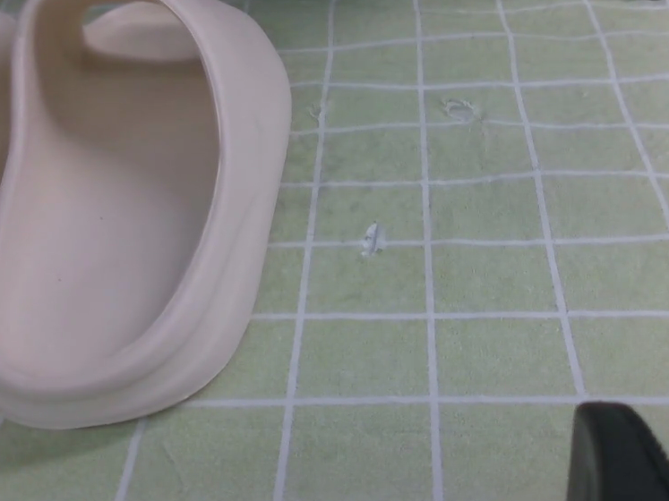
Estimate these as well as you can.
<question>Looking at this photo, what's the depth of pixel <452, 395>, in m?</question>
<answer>The depth of pixel <452, 395> is 0.295 m.</answer>
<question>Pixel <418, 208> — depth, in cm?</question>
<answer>The distance between the lens and pixel <418, 208> is 37.2 cm.</answer>
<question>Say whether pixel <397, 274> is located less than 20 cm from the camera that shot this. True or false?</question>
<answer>False.</answer>
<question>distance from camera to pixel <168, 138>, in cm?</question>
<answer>From where the picture was taken, pixel <168, 138> is about 37.6 cm away.</answer>
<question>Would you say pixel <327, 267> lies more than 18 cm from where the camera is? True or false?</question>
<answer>True.</answer>
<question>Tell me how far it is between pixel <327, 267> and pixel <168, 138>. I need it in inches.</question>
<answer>Measured point to point, pixel <327, 267> and pixel <168, 138> are 3.8 in apart.</answer>
